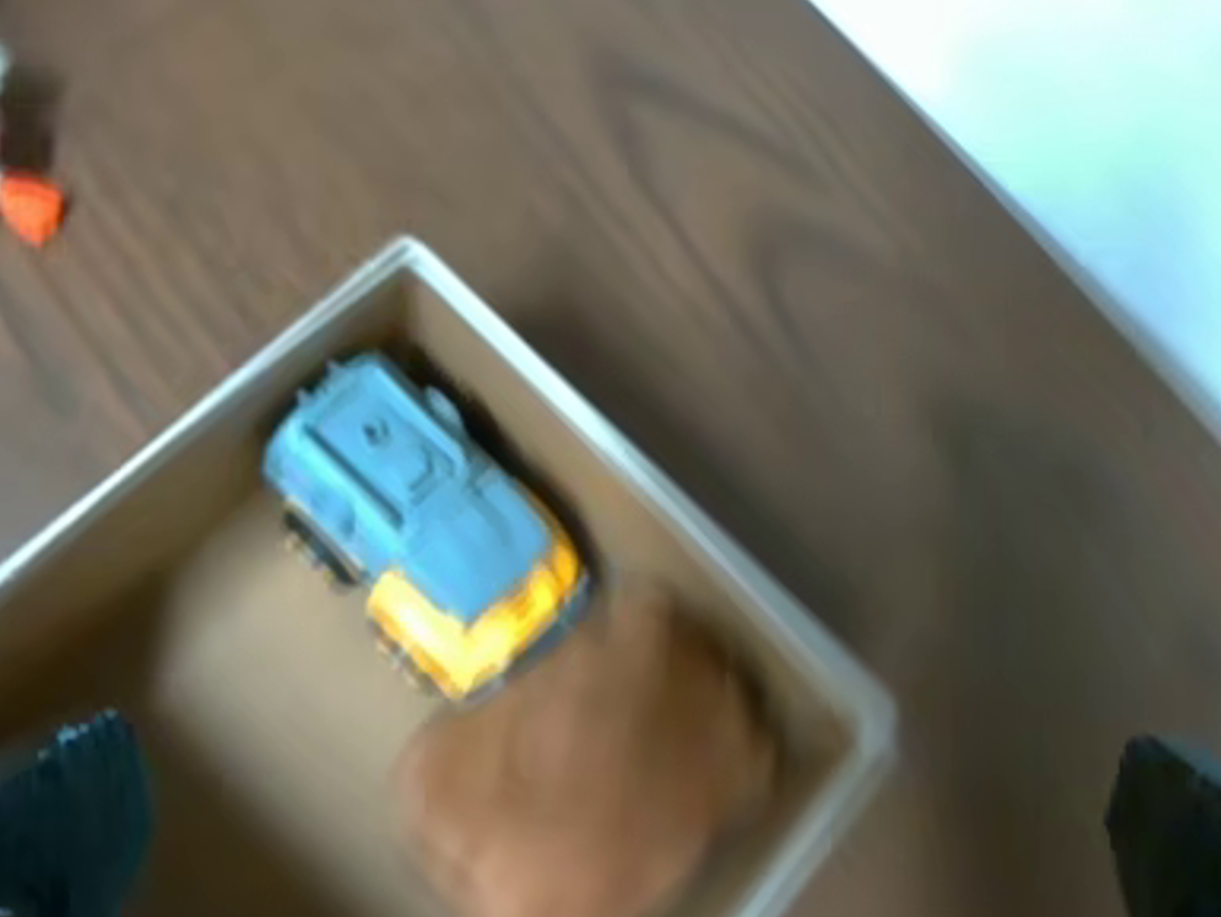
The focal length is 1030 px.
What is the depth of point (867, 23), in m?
0.45
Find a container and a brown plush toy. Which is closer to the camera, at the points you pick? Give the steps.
Container: at (153, 610), depth ≈ 33.0 cm
Brown plush toy: at (575, 785), depth ≈ 26.7 cm
Comparison: 26.7 < 33.0
Closer: brown plush toy
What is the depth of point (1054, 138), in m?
0.42
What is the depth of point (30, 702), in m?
0.31
